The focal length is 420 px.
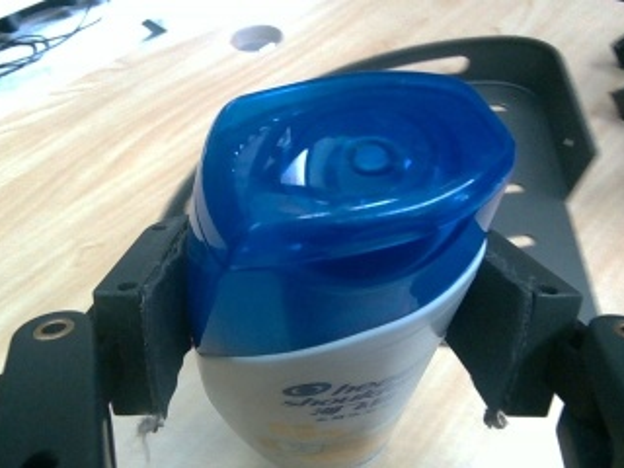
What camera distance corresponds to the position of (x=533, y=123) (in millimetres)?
309

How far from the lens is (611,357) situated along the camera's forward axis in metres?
0.064

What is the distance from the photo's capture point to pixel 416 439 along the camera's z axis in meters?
0.188

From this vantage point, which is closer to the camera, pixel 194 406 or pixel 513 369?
pixel 513 369

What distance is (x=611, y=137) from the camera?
11.88 inches

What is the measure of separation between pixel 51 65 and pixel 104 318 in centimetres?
183.7

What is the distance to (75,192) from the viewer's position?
28.5cm

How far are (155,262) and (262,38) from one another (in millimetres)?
388

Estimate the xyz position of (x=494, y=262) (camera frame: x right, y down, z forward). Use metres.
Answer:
(0.035, 0.006, 0.086)

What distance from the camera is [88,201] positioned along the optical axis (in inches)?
10.99

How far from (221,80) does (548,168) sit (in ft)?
0.849

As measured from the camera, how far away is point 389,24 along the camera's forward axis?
407 millimetres

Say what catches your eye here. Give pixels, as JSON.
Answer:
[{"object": "white shampoo bottle", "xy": [332, 390]}, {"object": "blue cap", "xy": [351, 186]}]

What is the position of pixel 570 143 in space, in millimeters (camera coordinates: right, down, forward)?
(156, -55, 268)

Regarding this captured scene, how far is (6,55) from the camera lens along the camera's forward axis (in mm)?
1561

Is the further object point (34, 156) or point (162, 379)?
point (34, 156)

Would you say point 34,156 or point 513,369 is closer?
point 513,369

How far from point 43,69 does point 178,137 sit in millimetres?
1579
